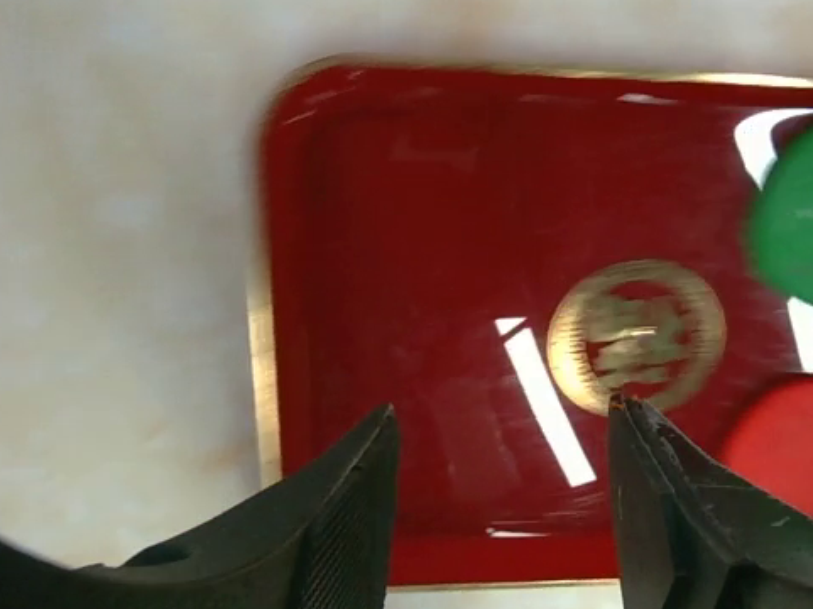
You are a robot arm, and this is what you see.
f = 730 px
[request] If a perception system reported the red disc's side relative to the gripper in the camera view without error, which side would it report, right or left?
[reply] right
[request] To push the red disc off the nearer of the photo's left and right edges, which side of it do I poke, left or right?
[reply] left
